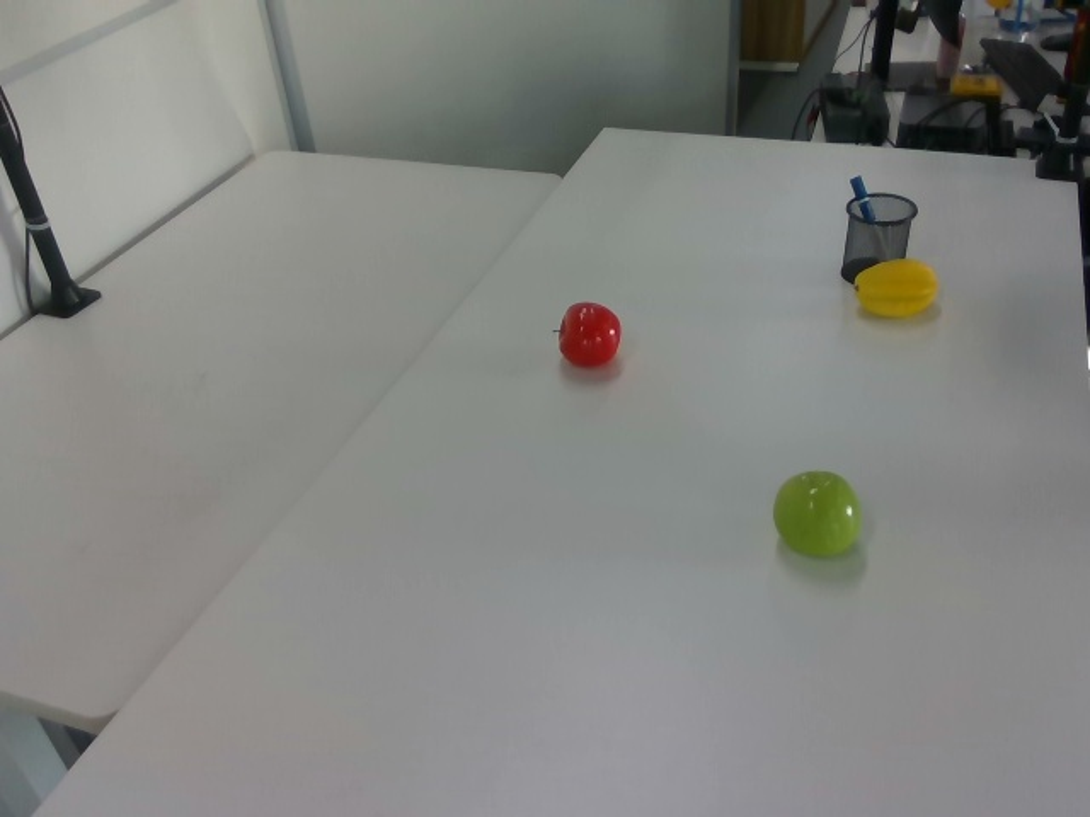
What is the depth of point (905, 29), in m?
1.169
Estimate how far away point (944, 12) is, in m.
1.227
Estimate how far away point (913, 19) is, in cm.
116.1
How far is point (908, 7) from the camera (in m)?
1.153
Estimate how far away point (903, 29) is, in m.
1.169
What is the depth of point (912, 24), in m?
1.165
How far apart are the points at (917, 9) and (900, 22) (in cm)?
2.3
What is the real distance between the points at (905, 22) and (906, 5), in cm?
1.8
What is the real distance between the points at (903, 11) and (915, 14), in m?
0.014
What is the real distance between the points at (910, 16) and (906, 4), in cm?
1.4
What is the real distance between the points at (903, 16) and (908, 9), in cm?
0.9
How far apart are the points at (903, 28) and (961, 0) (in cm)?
10.1
